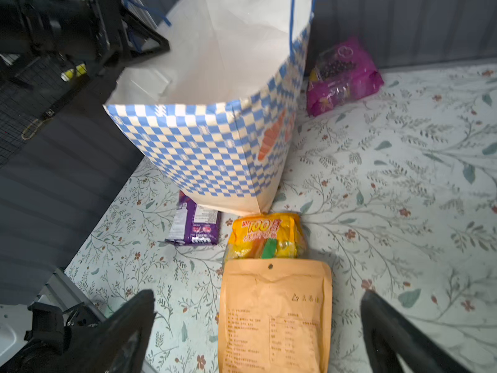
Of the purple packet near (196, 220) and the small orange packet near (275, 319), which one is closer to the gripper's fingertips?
the small orange packet
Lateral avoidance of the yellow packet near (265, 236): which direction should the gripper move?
left
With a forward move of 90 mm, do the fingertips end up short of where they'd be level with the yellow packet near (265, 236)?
yes
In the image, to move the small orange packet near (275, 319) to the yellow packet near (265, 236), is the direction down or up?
up
